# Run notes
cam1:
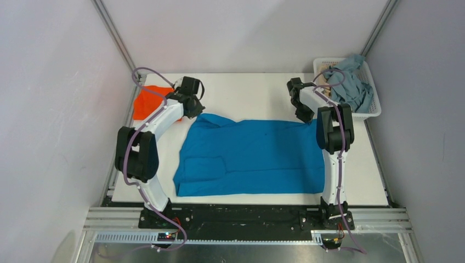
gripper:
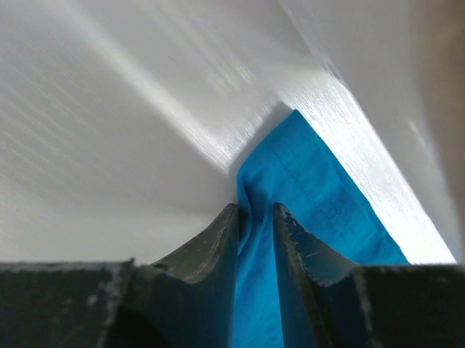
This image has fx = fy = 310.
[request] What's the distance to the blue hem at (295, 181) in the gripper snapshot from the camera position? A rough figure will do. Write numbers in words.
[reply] Sixteen centimetres
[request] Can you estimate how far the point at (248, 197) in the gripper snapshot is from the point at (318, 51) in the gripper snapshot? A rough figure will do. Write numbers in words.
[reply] Eight centimetres
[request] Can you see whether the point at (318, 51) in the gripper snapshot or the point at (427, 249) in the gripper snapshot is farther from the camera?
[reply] The point at (427, 249) in the gripper snapshot
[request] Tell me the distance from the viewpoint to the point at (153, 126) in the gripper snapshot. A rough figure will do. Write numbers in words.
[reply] Fourteen centimetres
